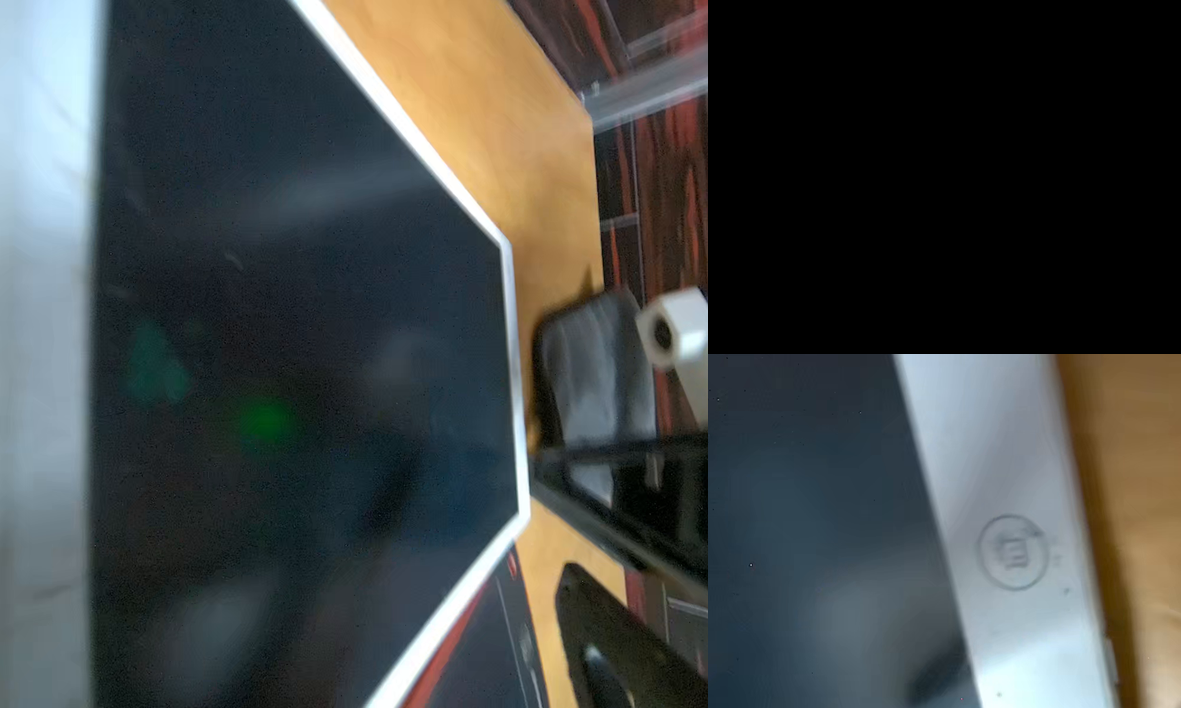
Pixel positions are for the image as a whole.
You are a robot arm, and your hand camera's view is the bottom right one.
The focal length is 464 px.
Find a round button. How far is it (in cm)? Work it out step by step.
Pixel: (1014, 551)
Edge pixels: (1013, 514), (1013, 591)
Size in the image = 591 - 514 = 77 px
True size ~ 1.4 cm
Depth = focal length * true size / size in the image = 464 * 1.4 / 77 = 8.4 cm
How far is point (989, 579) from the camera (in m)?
0.092
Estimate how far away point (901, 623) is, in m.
0.103
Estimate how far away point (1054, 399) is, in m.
0.080
